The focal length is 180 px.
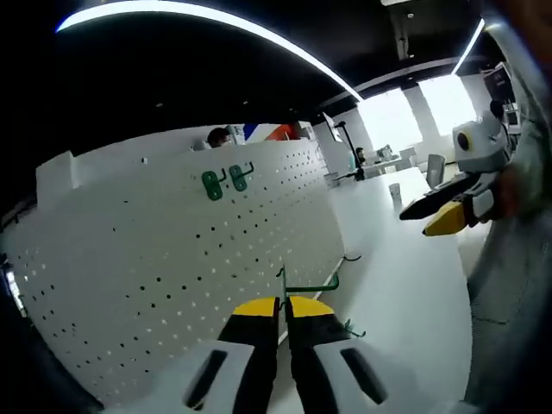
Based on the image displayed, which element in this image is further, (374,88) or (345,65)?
(374,88)

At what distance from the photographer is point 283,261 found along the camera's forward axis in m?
0.338

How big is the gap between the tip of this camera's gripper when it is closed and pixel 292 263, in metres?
0.241

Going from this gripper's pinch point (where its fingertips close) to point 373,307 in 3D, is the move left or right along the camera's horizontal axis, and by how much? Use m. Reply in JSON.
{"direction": "right", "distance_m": 0.191}

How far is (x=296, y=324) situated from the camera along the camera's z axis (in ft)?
0.233

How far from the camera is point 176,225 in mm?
206

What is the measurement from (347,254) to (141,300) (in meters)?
0.555

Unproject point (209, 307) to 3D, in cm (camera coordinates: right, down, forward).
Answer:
(-9.9, 13.5, 21.6)

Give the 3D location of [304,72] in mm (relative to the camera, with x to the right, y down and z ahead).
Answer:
(455, -2601, 2676)

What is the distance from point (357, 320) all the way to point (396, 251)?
0.847 feet

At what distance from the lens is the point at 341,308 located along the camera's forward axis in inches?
13.11

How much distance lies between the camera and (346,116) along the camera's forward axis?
4.918 meters

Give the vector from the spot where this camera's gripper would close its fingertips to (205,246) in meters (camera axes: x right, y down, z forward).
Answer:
(-0.098, -0.002, 0.108)

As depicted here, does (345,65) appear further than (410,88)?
No

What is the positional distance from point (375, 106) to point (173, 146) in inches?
213.00

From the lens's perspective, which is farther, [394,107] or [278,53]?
[394,107]

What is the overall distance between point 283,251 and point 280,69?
3207mm

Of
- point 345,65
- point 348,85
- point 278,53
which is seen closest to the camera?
point 278,53

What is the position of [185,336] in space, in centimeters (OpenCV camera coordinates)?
(-12.7, 16.9, 17.8)

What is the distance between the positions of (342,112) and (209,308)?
6.064 metres

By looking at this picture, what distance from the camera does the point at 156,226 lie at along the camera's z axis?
0.610 ft

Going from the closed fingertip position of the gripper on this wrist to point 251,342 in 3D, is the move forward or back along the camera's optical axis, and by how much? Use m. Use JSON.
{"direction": "back", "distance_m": 0.064}

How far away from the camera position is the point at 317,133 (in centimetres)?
492.3

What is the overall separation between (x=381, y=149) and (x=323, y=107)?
216.4 centimetres

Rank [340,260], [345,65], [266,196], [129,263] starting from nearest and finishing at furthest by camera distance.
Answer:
[129,263], [266,196], [340,260], [345,65]

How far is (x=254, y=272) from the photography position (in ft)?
0.937

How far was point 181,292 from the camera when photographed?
0.633 ft
